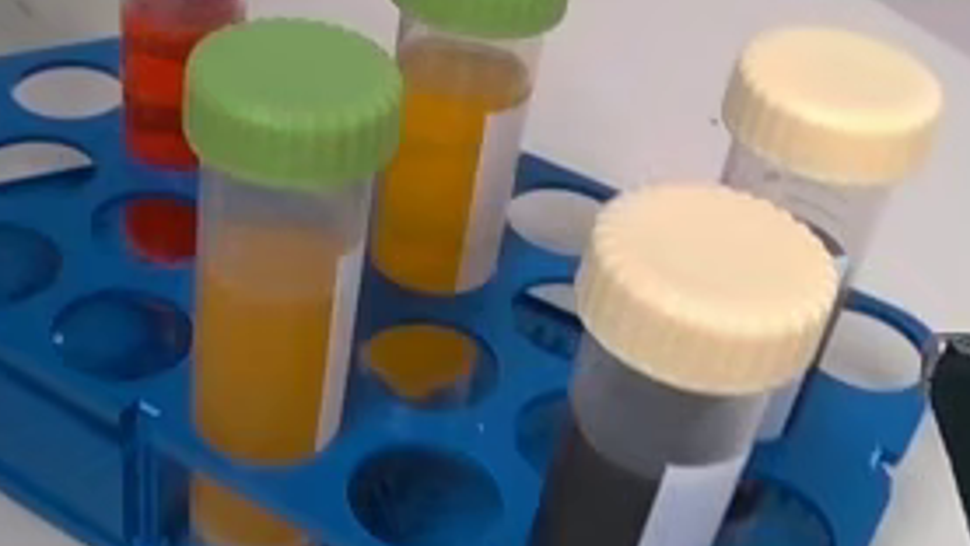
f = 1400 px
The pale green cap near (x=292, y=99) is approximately 3.2 centimeters in width.
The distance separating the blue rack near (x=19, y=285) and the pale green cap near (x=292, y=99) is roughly 10.7 centimeters.
